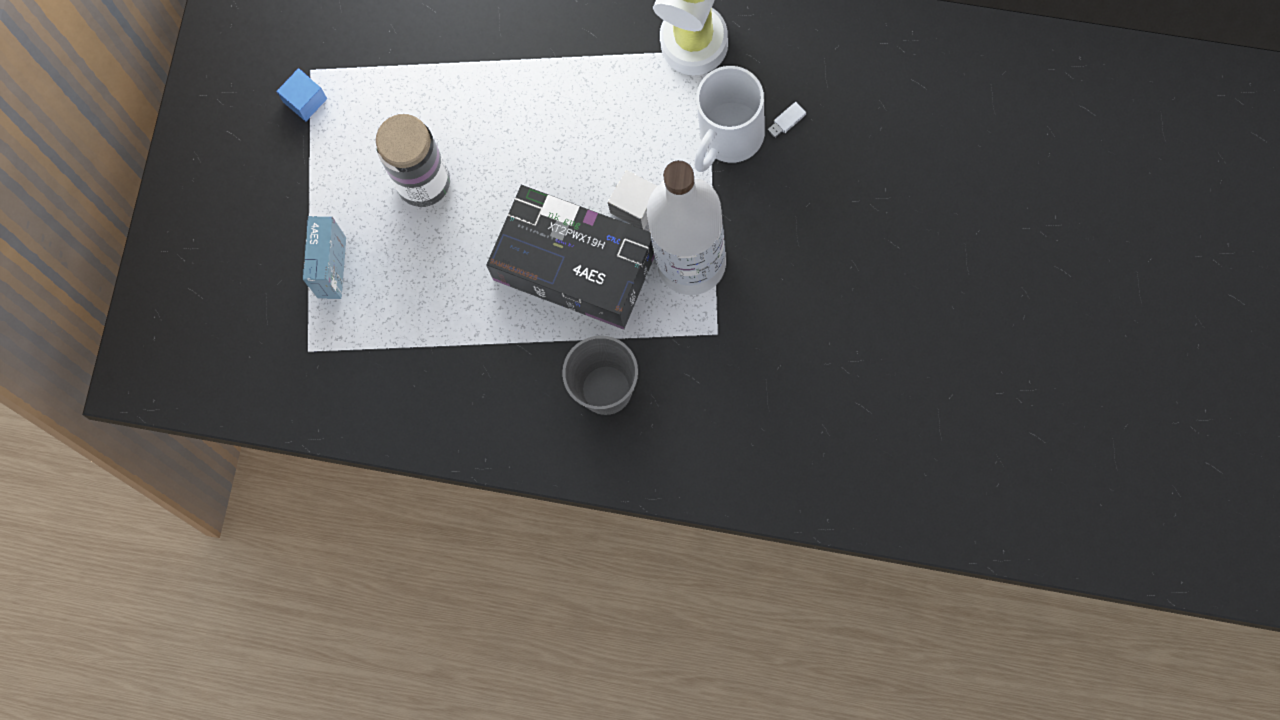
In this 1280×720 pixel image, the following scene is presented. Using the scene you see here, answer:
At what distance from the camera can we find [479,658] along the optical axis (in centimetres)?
323.1

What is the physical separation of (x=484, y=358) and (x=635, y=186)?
0.250 m

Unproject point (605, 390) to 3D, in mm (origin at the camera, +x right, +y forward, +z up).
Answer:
(-37, 2436, -33)

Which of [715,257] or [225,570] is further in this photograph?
[225,570]

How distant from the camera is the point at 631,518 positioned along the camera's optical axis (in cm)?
326.5

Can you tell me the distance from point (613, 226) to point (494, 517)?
955mm

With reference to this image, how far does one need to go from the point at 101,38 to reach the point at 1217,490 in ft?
4.299

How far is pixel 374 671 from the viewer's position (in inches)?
127.40

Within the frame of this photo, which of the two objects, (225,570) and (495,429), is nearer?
(495,429)

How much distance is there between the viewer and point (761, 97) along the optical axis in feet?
7.853

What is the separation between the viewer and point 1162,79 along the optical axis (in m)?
2.484

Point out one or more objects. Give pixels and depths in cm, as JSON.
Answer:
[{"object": "bottle", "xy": [686, 231], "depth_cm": 226.0}, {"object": "mug", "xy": [729, 116], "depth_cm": 250.1}]

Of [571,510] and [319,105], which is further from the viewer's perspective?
[571,510]

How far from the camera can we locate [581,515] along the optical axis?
3.271 metres

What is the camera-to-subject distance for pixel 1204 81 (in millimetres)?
2481

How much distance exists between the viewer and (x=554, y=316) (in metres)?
2.463

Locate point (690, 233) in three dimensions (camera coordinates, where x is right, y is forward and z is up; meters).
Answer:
(0.051, 2.264, 0.127)

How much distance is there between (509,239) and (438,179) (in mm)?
106
